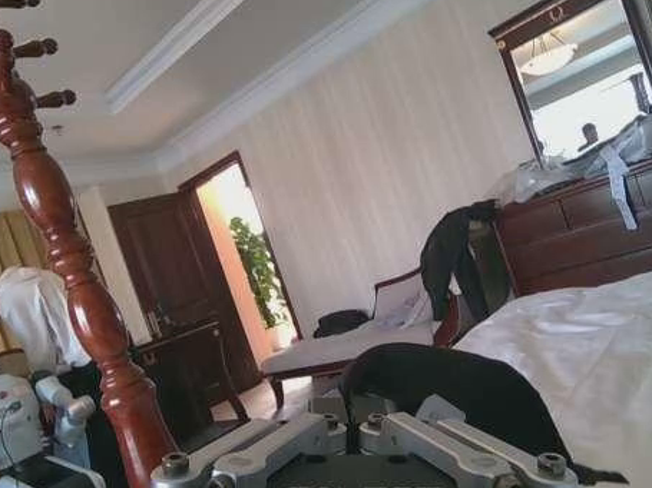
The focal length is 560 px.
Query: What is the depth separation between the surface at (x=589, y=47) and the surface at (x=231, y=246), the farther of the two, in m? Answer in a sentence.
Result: From the viewpoint, the surface at (x=231, y=246) is farther than the surface at (x=589, y=47) by approximately 2.27 m.
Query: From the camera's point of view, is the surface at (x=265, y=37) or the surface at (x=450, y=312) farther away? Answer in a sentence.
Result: Of the surface at (x=450, y=312) and the surface at (x=265, y=37), the camera is farther from the surface at (x=265, y=37).
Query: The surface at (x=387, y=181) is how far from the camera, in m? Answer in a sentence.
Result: The z-distance from the camera to the surface at (x=387, y=181) is 4.13 m.
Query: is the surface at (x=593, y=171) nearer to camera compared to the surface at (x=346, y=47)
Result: Yes.
